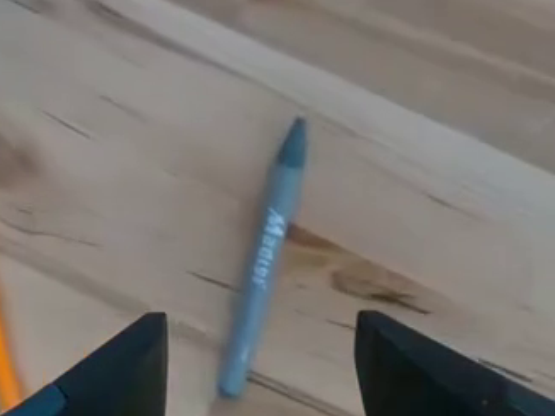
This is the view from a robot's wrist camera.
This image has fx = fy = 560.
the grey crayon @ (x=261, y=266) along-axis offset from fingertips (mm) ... 60
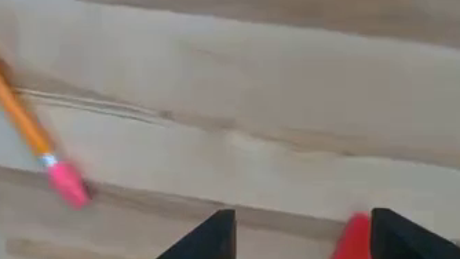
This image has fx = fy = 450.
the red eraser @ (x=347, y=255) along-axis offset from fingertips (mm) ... 96
